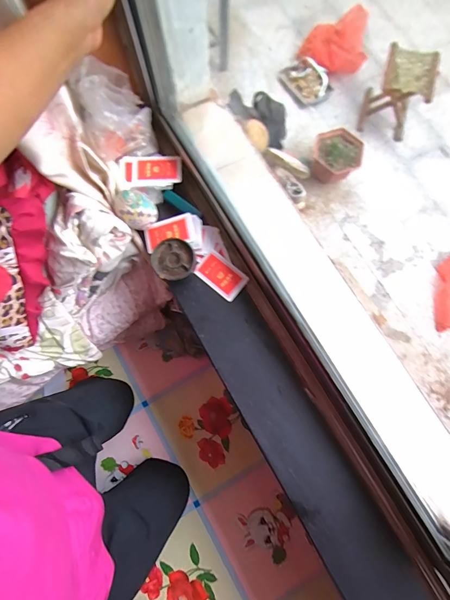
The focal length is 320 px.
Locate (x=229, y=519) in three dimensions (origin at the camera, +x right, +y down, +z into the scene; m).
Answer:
(0.011, 0.545, 0.784)

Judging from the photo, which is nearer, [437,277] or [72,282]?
[72,282]

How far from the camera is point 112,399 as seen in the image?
696 millimetres

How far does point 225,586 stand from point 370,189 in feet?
5.278

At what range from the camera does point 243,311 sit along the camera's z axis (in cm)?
59.3

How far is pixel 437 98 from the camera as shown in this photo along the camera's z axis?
1437mm

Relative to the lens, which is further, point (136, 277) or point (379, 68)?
point (379, 68)

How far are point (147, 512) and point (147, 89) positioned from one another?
0.733 meters

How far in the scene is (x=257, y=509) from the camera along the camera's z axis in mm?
788

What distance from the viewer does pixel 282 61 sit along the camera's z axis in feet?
4.883

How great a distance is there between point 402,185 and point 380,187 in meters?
0.102

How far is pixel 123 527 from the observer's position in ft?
1.704

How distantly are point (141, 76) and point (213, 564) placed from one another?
103.8cm

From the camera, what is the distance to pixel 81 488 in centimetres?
41.9

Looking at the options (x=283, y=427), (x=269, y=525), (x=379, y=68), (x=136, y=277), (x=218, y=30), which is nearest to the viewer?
(x=283, y=427)

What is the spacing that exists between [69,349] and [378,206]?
1.475 meters

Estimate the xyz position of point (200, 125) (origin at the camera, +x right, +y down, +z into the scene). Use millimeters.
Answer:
(-48, -344, 624)

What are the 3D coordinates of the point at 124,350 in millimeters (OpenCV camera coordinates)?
(-269, 135, 848)

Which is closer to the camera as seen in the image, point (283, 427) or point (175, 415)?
point (283, 427)

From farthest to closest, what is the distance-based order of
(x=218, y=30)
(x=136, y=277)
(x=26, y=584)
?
1. (x=218, y=30)
2. (x=136, y=277)
3. (x=26, y=584)

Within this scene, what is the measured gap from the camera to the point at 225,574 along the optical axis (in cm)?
76.3

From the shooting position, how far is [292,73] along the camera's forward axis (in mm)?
1422

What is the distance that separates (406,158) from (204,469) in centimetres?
160.5
